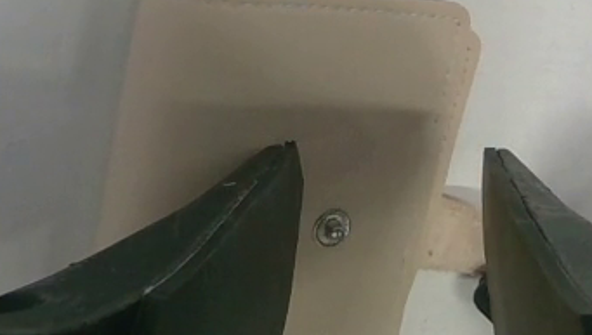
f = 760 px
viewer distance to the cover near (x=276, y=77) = 152 mm
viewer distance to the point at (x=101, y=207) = 154 mm
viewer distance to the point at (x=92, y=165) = 150 mm
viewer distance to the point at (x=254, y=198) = 116 mm
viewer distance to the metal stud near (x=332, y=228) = 175 mm
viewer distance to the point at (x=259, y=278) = 119 mm
